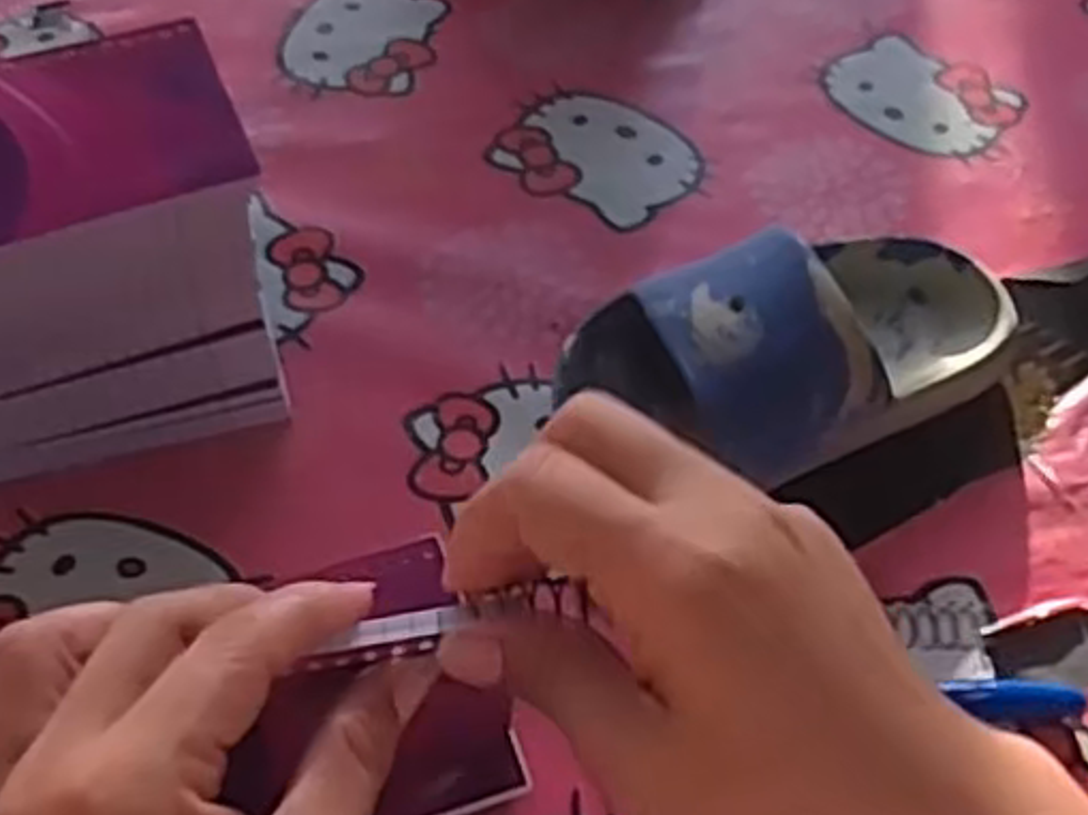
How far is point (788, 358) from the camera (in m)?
0.41
